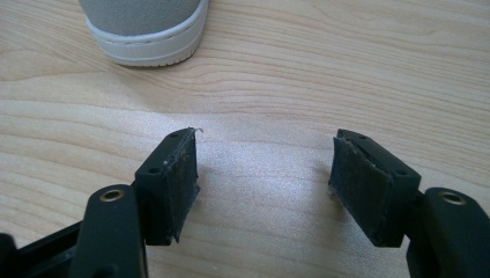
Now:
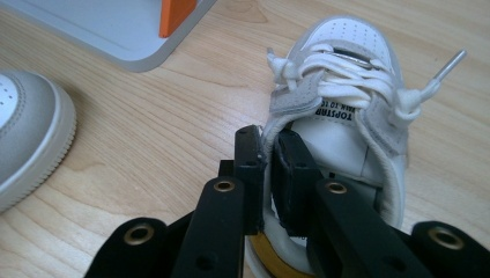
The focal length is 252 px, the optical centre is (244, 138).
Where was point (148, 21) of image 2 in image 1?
out of view
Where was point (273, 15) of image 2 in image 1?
out of view
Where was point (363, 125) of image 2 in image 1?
out of view
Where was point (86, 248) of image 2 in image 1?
out of view
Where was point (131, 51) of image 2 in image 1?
out of view
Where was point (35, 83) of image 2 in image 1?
out of view
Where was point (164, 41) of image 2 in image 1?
out of view
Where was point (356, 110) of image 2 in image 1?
out of view
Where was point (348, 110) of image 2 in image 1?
out of view
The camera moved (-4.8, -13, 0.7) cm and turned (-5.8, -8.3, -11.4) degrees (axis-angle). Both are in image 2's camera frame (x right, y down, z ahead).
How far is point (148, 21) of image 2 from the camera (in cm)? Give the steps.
Same point in image 1: out of view, so can't triangulate
Depth by eye ≈ 19.2 cm
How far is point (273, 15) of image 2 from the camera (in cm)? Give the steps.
Same point in image 1: out of view, so can't triangulate
Depth by eye ≈ 20.4 cm
